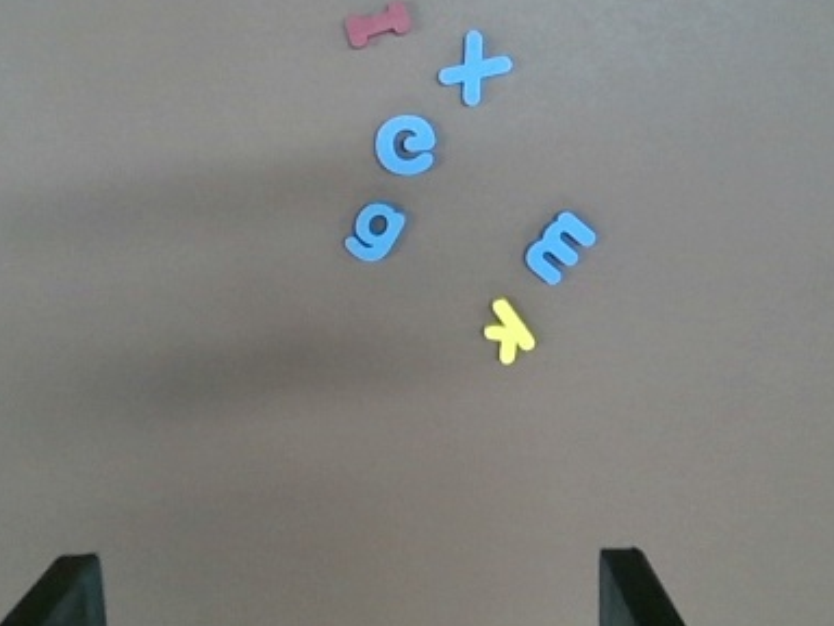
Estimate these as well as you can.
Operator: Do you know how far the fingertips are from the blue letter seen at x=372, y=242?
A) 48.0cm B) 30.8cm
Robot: B)
